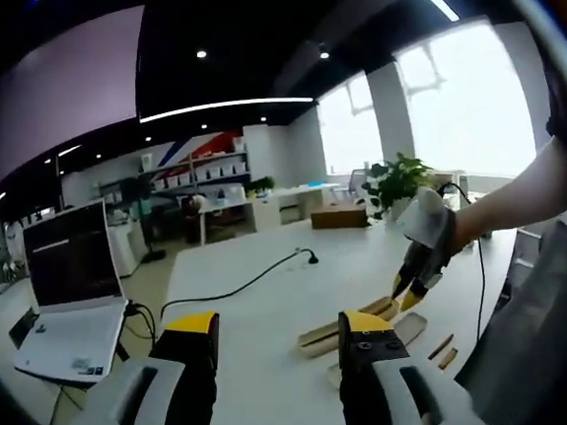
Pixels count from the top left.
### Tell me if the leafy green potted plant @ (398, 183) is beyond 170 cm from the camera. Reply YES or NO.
NO.

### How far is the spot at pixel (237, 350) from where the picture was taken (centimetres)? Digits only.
36

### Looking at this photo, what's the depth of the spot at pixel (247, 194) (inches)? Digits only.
147

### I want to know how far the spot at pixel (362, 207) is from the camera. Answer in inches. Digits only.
42

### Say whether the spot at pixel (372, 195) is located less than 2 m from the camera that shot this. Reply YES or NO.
YES.

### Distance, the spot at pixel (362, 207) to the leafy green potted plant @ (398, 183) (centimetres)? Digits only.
26

